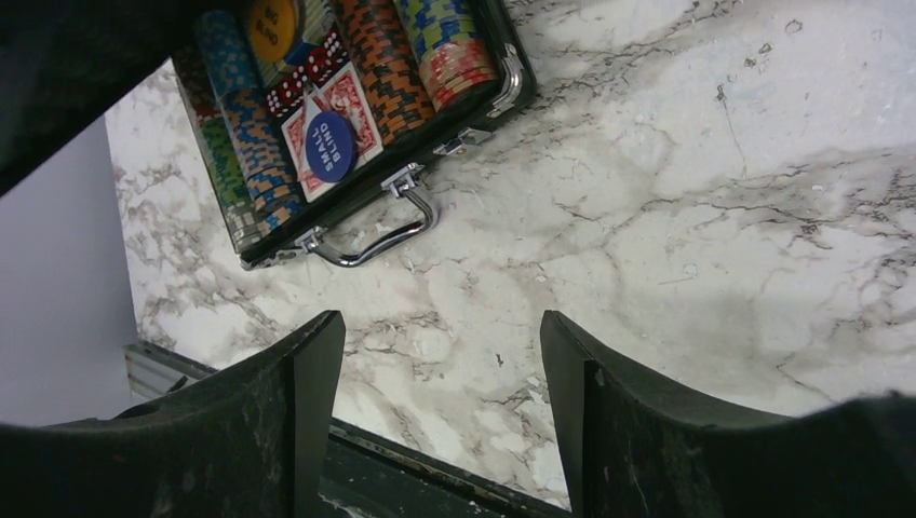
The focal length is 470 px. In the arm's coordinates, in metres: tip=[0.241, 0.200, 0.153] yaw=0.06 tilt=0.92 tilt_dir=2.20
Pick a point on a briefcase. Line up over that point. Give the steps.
Briefcase: pixel (475, 108)
Spot straight below the gripper: (596, 266)
Gap right in the image ≈ -0.054 m
Gap up in the image ≈ 0.085 m
Image right, in the arm's axes = (cos(yaw), sin(yaw)) = (cos(0.06), sin(0.06)) = (0.998, 0.060)
Image up, in the arm's axes = (-sin(yaw), cos(yaw)) = (-0.060, 0.998)
Move = gap right × image right + gap up × image up = -0.054 × (0.998, 0.060) + 0.085 × (-0.060, 0.998) = (-0.059, 0.082) m
Goal = tip + move = (0.241, 0.200) + (-0.059, 0.082) = (0.182, 0.282) m
Length of the move = √((-0.059)² + 0.082²) = 0.101 m
Lined up before the move (within 0.02 m)? 0.101 ≥ 0.02, so no
